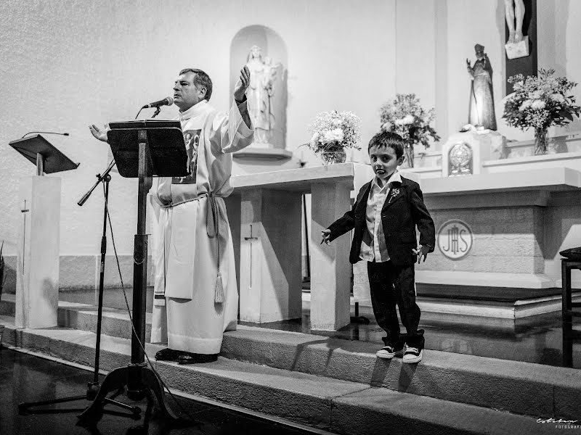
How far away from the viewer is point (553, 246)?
615 cm

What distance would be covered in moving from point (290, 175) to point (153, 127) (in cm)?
137

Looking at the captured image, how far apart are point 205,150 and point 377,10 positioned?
731 cm

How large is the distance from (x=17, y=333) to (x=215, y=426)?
2.88 metres

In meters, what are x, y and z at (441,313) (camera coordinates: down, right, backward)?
(0.81, 1.26, -5.08)

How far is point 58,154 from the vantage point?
506cm

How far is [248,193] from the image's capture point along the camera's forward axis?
454 centimetres

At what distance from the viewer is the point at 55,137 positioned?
716cm

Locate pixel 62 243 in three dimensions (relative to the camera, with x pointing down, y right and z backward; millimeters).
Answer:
(318, -2737, -7256)

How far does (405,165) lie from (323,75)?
7.10 ft

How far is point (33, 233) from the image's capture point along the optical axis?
5.05m

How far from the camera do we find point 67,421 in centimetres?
292

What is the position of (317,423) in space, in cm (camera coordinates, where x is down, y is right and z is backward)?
(96, 13, -281)

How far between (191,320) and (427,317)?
6.80 feet

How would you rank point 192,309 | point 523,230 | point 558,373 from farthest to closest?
point 523,230
point 192,309
point 558,373

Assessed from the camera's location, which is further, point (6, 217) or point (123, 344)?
point (6, 217)

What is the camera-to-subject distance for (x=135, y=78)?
7.95 metres

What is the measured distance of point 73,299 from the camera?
6.08 m

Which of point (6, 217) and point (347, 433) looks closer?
point (347, 433)

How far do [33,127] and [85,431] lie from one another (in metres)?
5.13

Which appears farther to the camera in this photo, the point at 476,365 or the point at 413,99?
the point at 413,99

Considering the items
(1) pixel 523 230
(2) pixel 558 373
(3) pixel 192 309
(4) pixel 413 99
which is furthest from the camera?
(4) pixel 413 99

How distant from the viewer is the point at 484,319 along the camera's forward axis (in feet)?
15.4
